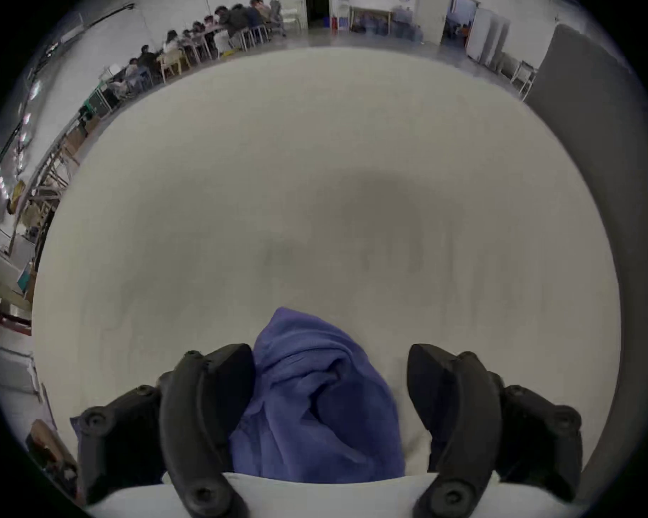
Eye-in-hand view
How far apart, point to point, are the surface at (260, 151) and the surface at (338, 165)?

Roughly 37.5 cm.

camera to the surface at (260, 186) distance pls

Roughly 77.7 cm.

Along the viewing direction, how far away is the surface at (338, 165)?

Roughly 78.7 cm.

Please tell me the depth of the surface at (286, 142) as seen from the camera.

Roughly 82.9 cm.

Give the 3D distance separating the surface at (362, 163) and the surface at (212, 162).

Roughly 71.8 cm.

What distance separates the surface at (212, 162) from the camera?

Roughly 82.6 cm.

How far from the camera would you say the surface at (321, 190) is?

Roughly 76.2 cm.

How far away does the surface at (362, 163) sit from the point where this was shot?

Roughly 78.6 cm.

